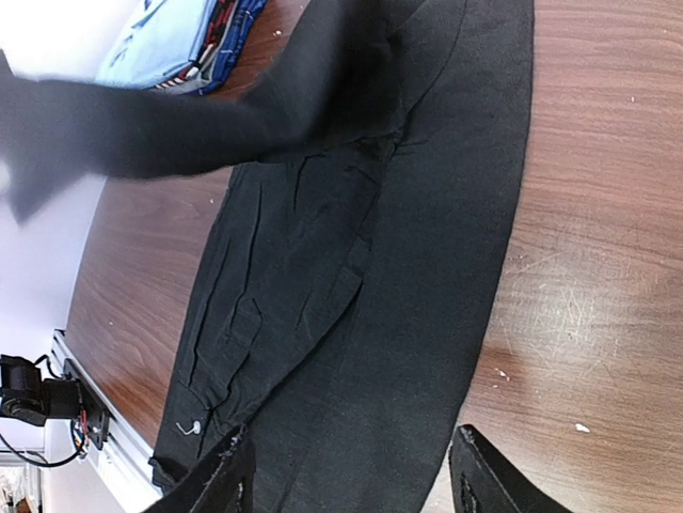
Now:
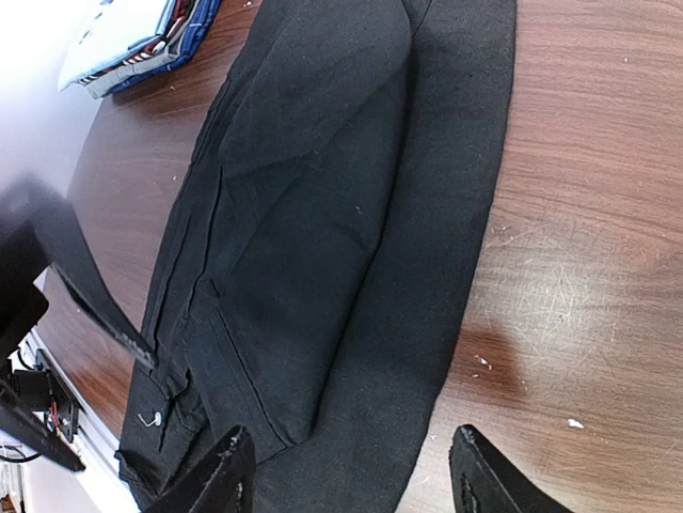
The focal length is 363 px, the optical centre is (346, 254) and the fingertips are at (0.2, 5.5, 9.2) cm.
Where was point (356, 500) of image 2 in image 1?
[387, 499]
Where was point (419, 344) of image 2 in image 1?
[446, 359]
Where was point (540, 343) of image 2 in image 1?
[551, 358]
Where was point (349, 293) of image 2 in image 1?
[382, 313]
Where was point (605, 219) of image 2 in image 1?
[610, 248]
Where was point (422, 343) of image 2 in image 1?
[448, 358]
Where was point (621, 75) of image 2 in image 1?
[628, 114]
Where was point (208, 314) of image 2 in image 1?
[250, 331]
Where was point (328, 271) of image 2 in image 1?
[362, 295]
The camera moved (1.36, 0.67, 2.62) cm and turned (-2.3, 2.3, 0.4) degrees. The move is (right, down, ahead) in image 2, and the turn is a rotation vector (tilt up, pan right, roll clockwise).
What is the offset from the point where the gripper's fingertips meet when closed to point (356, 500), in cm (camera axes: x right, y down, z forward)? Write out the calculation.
Match in image 1: (387, 499)
Lens distortion: too large to triangulate
Depth ≈ 17.9 cm
Right of the camera ≈ 0.6 cm
Down from the camera ≈ 14.4 cm
From the fingertips = (right, down, depth) - fingertips = (0.6, 14.4, 17.9) - (0.2, 5.5, 9.2) = (0.4, 8.9, 8.7) cm
If I closed now, would that point be between the fingertips? no
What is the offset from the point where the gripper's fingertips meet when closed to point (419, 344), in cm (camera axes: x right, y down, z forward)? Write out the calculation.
Match in image 1: (446, 359)
Lens distortion: too large to triangulate
Depth ≈ 18.6 cm
Right of the camera ≈ 3.9 cm
Down from the camera ≈ 4.8 cm
From the fingertips = (right, down, depth) - fingertips = (3.9, 4.8, 18.6) - (0.2, 5.5, 9.2) = (3.7, -0.7, 9.4) cm
If I closed now, would that point be between the fingertips? no
